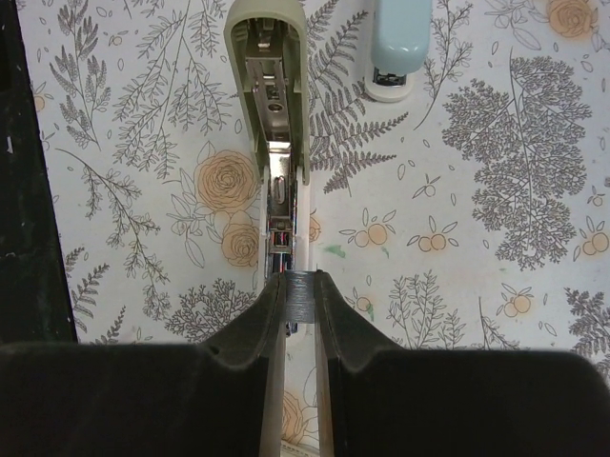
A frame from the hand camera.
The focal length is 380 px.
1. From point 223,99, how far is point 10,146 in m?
0.146m
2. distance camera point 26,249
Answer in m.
0.239m
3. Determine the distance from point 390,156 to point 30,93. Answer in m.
0.240m
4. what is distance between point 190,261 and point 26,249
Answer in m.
0.110m
